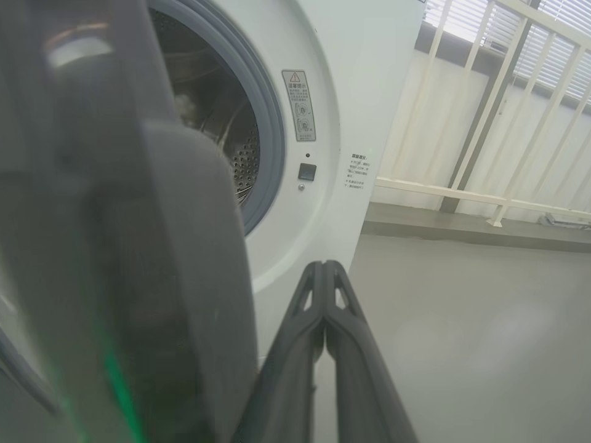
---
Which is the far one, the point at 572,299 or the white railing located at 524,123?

white railing located at 524,123

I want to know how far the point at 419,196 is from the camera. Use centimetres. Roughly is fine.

166

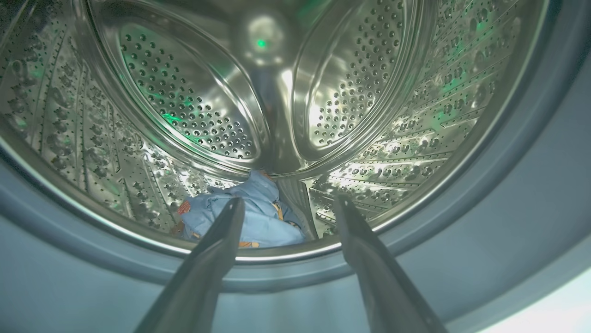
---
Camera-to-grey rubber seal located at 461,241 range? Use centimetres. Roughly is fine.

12

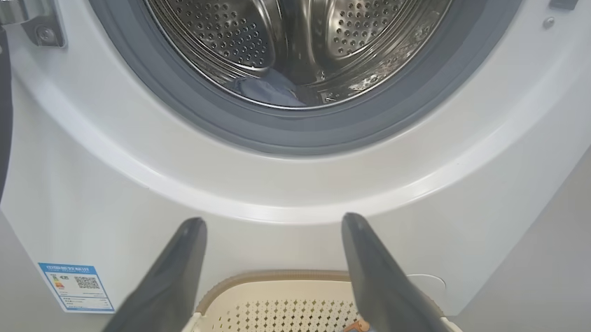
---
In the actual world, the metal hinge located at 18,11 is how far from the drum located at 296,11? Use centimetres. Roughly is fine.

44

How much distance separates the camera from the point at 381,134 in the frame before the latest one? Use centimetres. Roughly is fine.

41

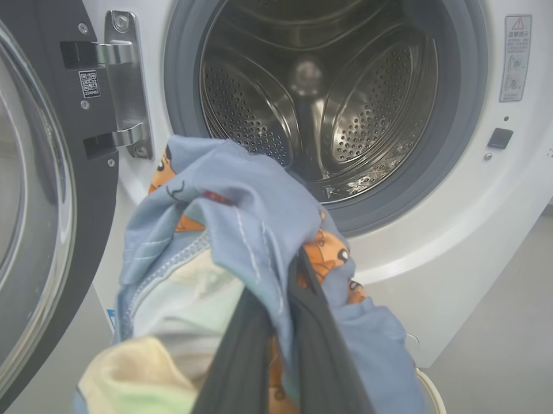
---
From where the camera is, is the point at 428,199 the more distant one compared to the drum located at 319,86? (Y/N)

N

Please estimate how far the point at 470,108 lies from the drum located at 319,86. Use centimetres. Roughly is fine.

37

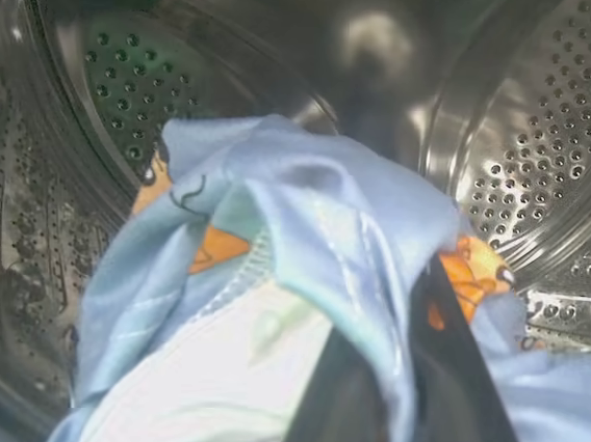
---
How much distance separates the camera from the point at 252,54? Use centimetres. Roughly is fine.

40

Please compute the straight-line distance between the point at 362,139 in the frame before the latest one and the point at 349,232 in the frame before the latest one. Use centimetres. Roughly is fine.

37

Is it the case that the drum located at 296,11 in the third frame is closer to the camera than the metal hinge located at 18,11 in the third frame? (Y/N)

N

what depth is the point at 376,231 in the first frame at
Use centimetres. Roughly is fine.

140

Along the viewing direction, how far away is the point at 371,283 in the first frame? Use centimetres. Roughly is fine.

102

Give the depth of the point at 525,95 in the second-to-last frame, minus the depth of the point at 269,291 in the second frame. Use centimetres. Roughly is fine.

12

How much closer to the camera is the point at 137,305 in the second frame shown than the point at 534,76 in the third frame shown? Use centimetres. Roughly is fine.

18

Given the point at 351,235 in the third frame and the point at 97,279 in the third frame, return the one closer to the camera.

point at 351,235 in the third frame

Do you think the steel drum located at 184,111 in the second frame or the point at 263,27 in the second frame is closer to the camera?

point at 263,27 in the second frame

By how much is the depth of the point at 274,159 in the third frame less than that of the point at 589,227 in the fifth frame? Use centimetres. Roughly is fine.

6

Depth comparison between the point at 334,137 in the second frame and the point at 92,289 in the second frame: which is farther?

point at 334,137 in the second frame

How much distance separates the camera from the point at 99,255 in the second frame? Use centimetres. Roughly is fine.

14

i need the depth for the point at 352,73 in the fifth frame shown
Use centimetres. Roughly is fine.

39

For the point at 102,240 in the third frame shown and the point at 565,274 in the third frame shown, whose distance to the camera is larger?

point at 565,274 in the third frame shown

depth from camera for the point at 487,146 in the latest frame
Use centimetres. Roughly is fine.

40

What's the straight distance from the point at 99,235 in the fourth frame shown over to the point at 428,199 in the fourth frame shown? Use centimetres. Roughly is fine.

37

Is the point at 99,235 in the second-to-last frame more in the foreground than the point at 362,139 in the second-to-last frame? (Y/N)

Y

